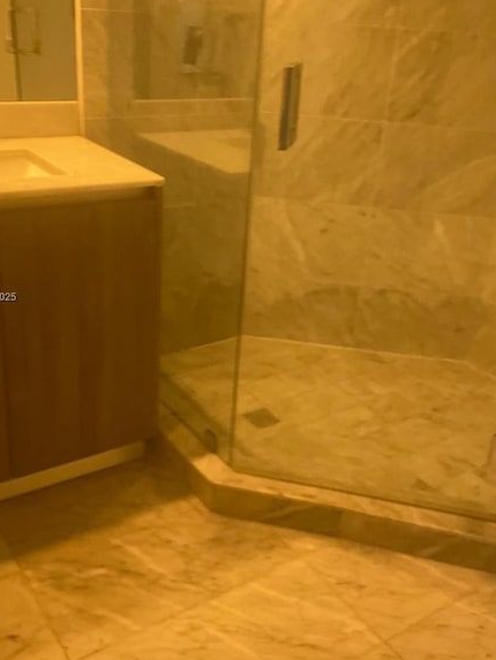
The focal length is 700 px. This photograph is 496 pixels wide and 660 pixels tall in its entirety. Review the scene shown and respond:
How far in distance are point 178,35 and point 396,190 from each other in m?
0.91

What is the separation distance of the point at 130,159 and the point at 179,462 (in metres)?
0.91

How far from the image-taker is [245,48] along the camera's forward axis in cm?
207

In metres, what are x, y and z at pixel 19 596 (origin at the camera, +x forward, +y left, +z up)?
(1.60, 0.51, -0.60)

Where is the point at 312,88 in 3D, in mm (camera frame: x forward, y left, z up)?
(2330, -215, 814)

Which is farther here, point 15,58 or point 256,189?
point 256,189

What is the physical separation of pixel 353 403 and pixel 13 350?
111cm

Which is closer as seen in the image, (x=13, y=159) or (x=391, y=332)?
(x=13, y=159)

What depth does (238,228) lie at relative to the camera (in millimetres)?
2231

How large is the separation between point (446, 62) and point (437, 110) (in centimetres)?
15

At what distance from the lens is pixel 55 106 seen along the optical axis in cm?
200

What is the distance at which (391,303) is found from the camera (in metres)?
2.60

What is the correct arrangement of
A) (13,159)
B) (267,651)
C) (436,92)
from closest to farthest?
1. (267,651)
2. (13,159)
3. (436,92)

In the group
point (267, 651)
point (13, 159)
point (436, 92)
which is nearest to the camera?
point (267, 651)

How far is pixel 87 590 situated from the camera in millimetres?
1621

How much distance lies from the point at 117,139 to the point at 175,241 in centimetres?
36

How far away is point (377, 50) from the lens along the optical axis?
2267 mm

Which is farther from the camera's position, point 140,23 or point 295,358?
point 295,358

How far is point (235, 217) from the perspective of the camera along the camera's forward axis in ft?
7.25

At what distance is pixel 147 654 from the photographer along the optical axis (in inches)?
57.9

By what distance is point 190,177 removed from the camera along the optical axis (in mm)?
2157

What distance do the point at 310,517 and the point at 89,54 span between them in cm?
142

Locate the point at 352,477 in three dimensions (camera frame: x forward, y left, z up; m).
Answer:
(1.91, -0.28, -0.39)
